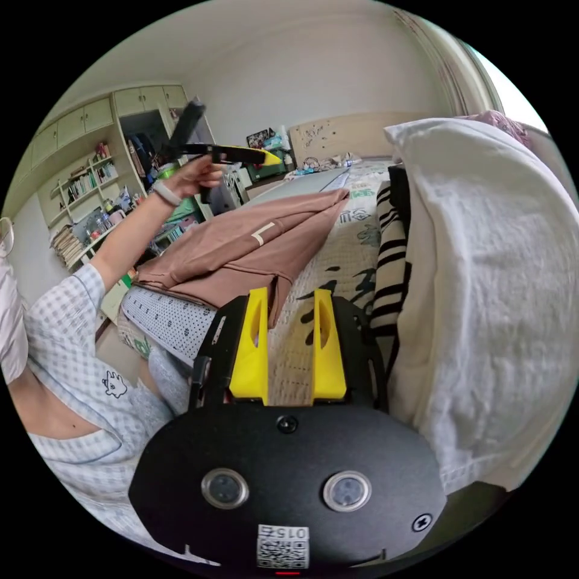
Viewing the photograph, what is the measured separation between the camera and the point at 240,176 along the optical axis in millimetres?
1851

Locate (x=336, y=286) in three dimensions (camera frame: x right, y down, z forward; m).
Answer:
(0.050, -0.008, 0.177)

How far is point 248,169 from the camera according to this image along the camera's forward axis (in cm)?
190.1

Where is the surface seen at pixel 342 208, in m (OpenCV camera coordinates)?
(0.115, -0.183, 0.334)

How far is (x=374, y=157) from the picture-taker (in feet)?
5.044

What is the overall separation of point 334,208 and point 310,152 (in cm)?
210.7

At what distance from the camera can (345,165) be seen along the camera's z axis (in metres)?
1.271

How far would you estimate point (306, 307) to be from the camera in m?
0.176

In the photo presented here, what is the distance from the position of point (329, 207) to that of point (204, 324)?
0.352 meters

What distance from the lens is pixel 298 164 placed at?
185.6cm

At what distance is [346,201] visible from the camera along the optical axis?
0.363 meters

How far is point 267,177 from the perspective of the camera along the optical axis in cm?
194.5

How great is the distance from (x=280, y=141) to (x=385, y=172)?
5.648 ft

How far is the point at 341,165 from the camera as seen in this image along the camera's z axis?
4.287ft

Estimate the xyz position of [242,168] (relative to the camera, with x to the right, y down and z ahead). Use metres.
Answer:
(-0.615, -1.623, 1.837)

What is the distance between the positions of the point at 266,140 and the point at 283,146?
0.774ft
